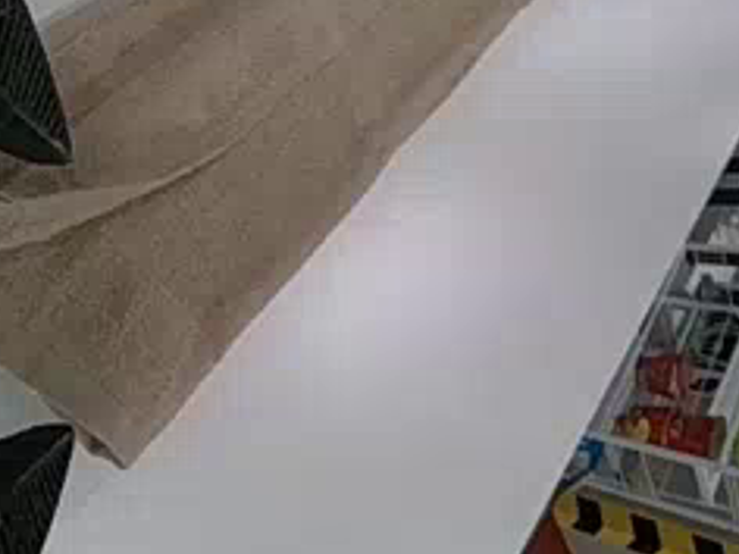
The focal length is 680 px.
Between the towel at pixel (x=180, y=233) and pixel (x=699, y=239), how much farther out is the latter?
Answer: By about 294.5 cm.
How far into the scene is pixel (x=465, y=70), counting from the camera?
Answer: About 43.2 cm.
Depth check: which is nearer the camera, pixel (x=665, y=417) or pixel (x=261, y=483)?
Answer: Pixel (x=261, y=483), it seems.
In the actual world, pixel (x=7, y=408) is how far from pixel (x=665, y=417)?
Answer: I get 175.7 cm.
I'm trying to tell which is farther from the camera, pixel (x=718, y=242) or pixel (x=7, y=408).
Answer: Pixel (x=718, y=242) is deeper.
Let me check the distance from the towel at pixel (x=180, y=233) to pixel (x=167, y=536).
Answer: Around 14.7 cm.
How far back from the lens is pixel (x=167, y=536)?
Answer: 31.7 cm from the camera.
